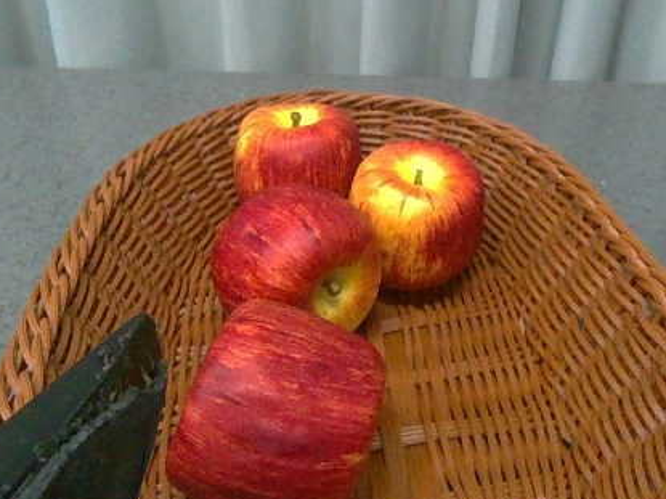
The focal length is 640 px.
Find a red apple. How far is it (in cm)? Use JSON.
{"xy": [418, 188], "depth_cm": 29.1}
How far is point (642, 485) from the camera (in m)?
0.212
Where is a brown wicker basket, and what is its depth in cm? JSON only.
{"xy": [540, 437], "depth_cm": 24.9}
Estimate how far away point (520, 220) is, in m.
0.334
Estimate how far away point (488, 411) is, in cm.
26.2
